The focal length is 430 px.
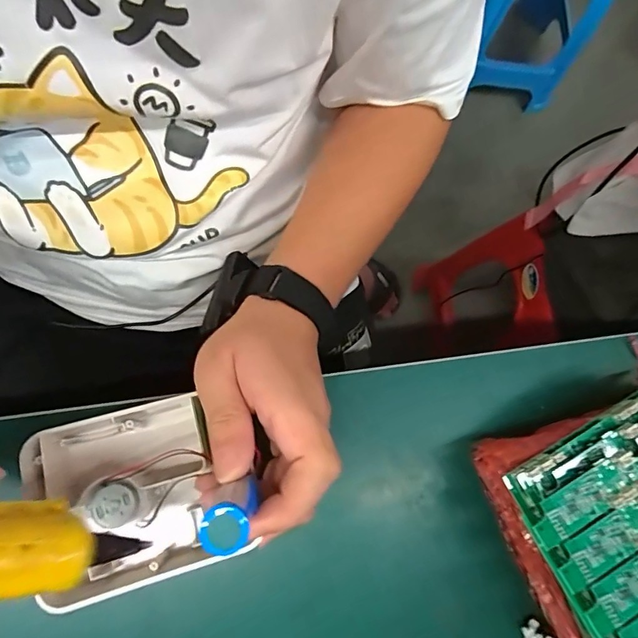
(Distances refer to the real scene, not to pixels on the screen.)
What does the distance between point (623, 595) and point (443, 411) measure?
0.147 metres

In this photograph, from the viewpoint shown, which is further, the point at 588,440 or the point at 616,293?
the point at 616,293

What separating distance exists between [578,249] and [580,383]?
299mm

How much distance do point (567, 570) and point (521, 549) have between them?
0.159ft

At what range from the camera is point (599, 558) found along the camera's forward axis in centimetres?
23.4

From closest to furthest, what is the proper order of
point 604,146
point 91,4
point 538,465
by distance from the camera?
point 91,4
point 538,465
point 604,146

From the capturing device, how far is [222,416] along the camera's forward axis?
0.724 feet

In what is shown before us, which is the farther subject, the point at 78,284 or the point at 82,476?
the point at 78,284

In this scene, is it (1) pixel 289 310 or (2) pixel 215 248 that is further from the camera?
(2) pixel 215 248

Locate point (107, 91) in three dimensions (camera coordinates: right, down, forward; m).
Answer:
(-0.126, -0.135, 0.258)

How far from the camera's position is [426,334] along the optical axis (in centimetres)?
101.4

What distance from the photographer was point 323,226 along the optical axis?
13.63 inches

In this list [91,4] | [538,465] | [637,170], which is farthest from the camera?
[637,170]

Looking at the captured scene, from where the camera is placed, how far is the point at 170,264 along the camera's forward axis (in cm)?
36.7

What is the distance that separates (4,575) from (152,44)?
26.5 centimetres

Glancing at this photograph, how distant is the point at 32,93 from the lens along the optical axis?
9.72 inches

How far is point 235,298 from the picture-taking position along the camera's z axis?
1.017 ft

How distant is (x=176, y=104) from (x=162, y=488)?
0.244m

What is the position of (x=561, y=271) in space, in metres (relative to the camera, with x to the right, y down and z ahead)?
(0.346, -0.068, 0.618)

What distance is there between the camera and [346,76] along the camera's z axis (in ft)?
1.067

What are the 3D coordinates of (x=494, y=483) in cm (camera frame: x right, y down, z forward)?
(11.9, 11.1, 29.3)

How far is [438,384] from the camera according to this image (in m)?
0.351

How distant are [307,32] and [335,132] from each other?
114 mm
